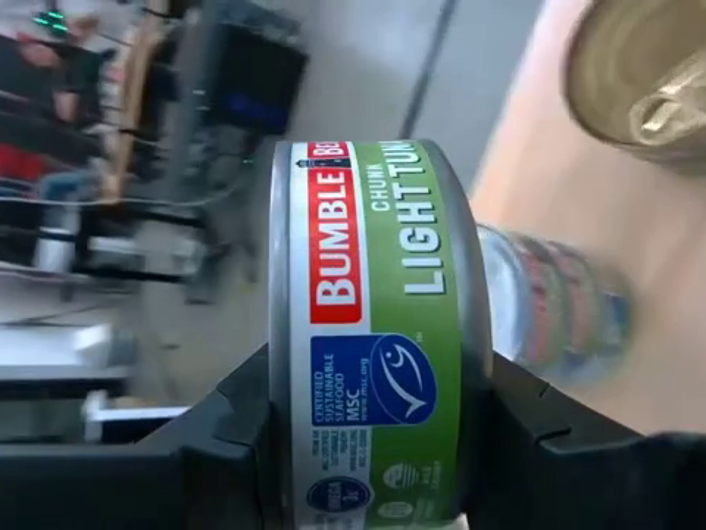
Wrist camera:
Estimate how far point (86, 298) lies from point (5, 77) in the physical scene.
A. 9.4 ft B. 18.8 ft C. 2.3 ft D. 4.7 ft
A. 9.4 ft
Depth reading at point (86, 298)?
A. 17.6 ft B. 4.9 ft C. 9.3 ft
A. 17.6 ft
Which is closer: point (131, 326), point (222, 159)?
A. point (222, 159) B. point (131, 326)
A. point (222, 159)
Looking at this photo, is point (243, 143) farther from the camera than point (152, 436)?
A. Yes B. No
A. Yes
